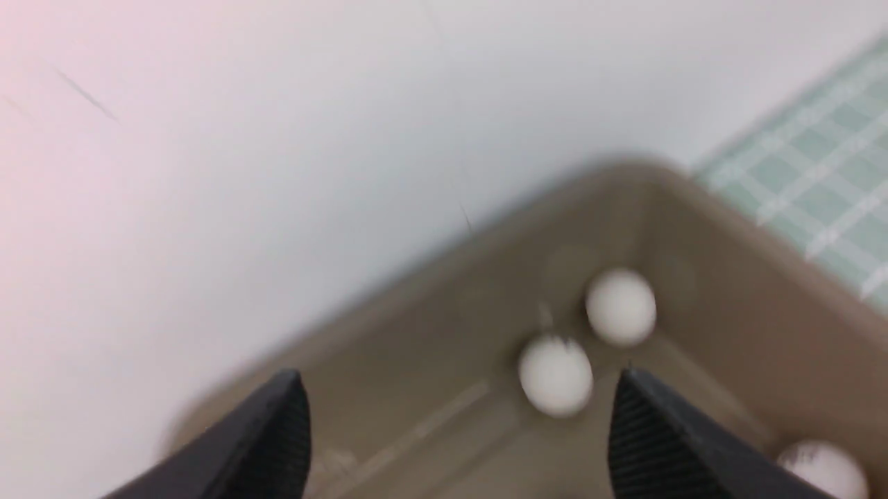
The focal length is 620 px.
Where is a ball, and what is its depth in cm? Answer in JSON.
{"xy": [553, 366], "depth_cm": 33.4}
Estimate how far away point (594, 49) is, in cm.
30.0
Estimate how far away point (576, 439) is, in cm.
34.1
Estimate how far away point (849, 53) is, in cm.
50.0
